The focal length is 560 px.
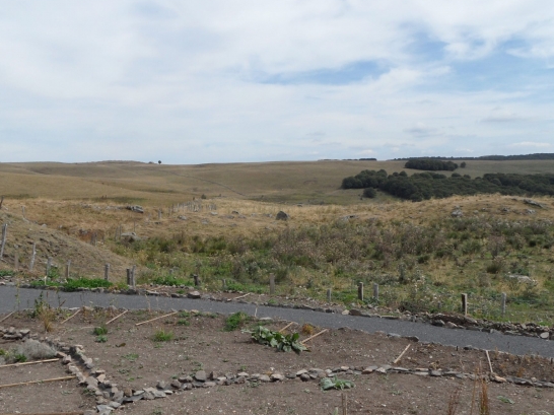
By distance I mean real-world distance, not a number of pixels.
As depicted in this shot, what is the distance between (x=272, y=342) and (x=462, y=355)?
3.44 meters

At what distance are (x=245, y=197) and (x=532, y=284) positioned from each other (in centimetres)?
6128

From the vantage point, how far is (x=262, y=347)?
10.1 metres

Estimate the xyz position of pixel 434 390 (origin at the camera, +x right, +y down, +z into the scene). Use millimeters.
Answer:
(2273, 2638, 7979)

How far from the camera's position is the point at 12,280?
17.1 m

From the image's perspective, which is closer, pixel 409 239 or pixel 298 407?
pixel 298 407

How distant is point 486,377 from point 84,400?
591 cm

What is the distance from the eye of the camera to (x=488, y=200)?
3762 cm

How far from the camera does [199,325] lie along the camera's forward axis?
11589 mm

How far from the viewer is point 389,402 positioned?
7.33 meters

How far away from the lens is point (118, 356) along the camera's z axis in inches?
364

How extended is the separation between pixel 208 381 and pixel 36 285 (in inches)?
405

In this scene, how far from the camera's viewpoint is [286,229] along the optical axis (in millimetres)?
32789

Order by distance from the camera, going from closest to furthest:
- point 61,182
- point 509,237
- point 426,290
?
1. point 426,290
2. point 509,237
3. point 61,182

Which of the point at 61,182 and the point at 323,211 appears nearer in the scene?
the point at 323,211

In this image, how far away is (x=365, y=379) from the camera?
8342mm

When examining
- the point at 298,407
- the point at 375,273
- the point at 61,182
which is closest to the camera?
the point at 298,407

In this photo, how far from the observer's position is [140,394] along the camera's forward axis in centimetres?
740

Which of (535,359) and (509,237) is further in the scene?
(509,237)

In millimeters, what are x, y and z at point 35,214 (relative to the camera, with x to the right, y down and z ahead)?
(-16165, 488, 36688)

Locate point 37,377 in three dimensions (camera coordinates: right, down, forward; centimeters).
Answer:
(-365, 259, 824)

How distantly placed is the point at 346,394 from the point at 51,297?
9.99m

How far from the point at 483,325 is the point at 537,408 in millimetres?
5784
